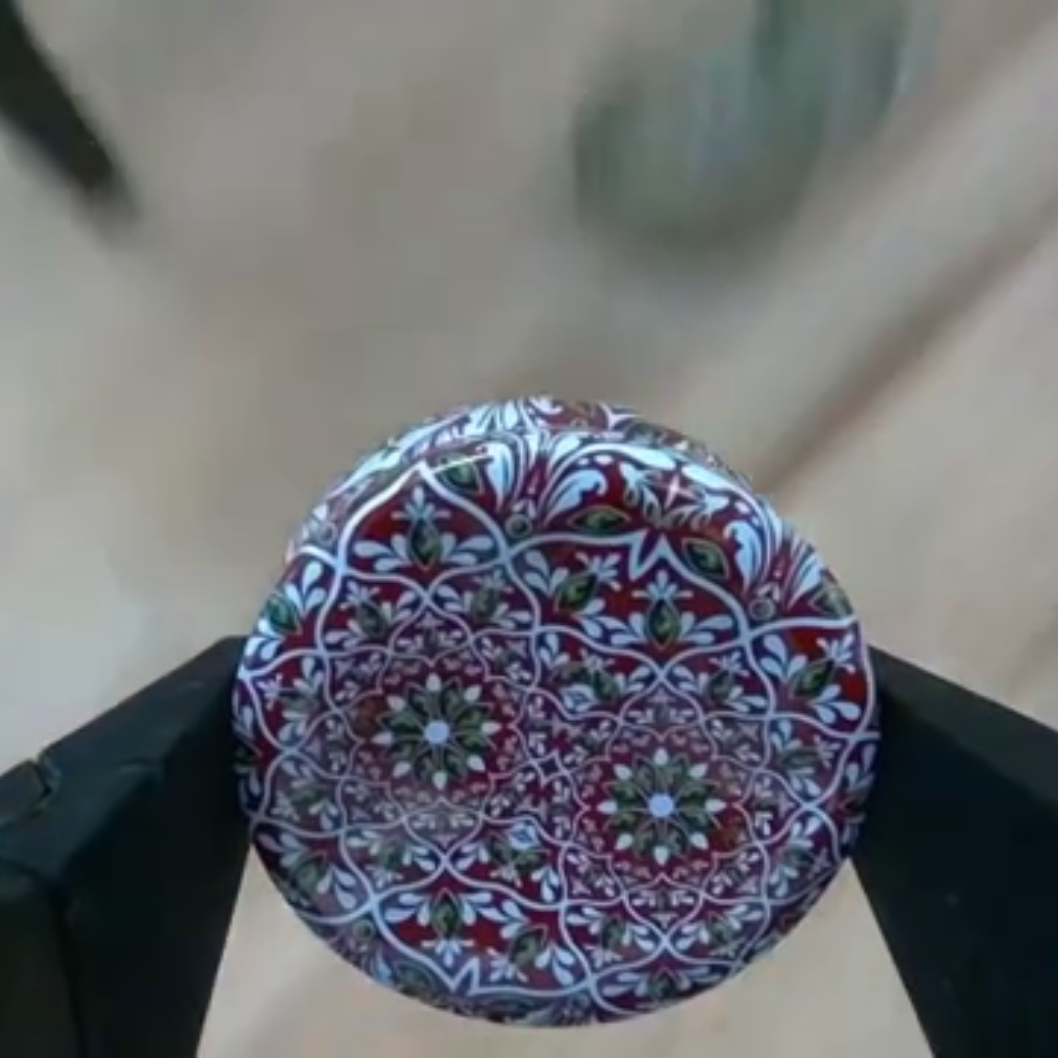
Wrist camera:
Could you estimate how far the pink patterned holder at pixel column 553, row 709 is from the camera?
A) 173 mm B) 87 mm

B

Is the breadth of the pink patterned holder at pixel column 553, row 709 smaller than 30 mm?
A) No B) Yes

A

